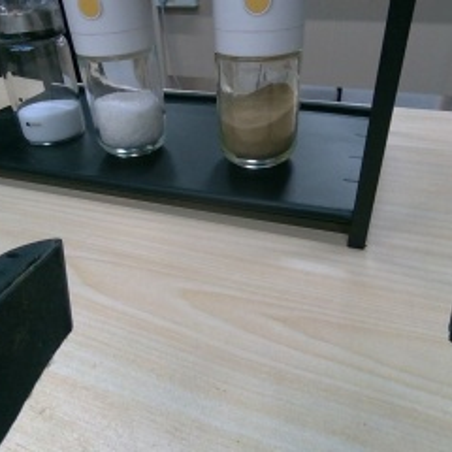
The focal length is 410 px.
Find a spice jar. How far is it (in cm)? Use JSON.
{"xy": [110, 23], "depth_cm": 27.0}
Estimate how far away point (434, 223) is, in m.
0.264
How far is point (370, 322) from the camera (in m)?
0.197
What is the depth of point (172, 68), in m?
1.725
